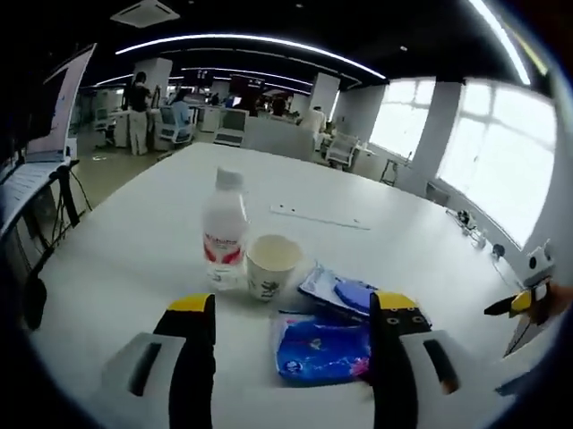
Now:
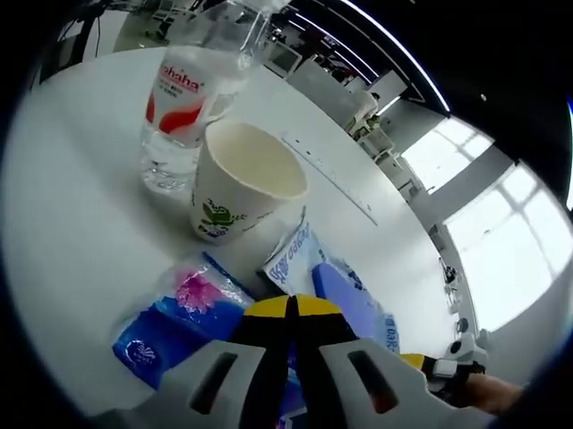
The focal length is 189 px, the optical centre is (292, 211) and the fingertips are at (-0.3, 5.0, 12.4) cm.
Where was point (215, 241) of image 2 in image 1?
[272, 298]
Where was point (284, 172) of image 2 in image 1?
[289, 251]
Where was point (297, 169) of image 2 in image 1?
[294, 244]
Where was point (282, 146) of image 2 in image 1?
[280, 236]
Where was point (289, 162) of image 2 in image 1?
[288, 244]
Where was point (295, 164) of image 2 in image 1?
[292, 244]
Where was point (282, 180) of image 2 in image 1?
[290, 256]
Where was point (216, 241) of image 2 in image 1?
[273, 297]
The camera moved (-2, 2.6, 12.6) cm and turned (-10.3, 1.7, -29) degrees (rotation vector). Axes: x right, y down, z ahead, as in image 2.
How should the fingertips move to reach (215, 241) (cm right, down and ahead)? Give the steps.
In image 1: (272, 298)
Lens distortion: too large to triangulate
Estimated depth: about 14.0 cm
Right of the camera: about -6.2 cm
Down from the camera: about 2.4 cm
Offset = (right, down, depth) - fingertips = (-6.2, 2.4, 14.0) - (-0.3, 5.0, 12.4) = (-5.9, -2.6, 1.6) cm
Between the fingers? no
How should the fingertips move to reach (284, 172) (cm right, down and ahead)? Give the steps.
In image 1: (289, 251)
Lens distortion: small
Corrected for the turn = (289, 251) rotated by (10.3, -1.7, 29) degrees = (273, 210)
Shift in y = 210 - 172 = 38 px
Pixels from centre = 210 - 211 = -1 px
Depth = (focal length * move down - pixels from centre * move ahead) / shift = (189 * 2.6 - (-1) * 12.6) / 38 = (491.4 - (-12.6)) / 38 = 504 / 38 = 13.3 cm
Right of the camera = (x - centre x) * depth / focal length = (284 - 292) * 13.3 / 189 = -0.6 cm
Down from the camera = (y - centre y) * depth / focal length = (172 - 211) * 13.3 / 189 = -2.7 cm
Offset = (right, down, depth) - fingertips = (-0.6, -2.7, 13.3) - (-0.3, 5.0, 12.4) = (-0.3, -7.7, 0.9) cm
Between the fingers? no
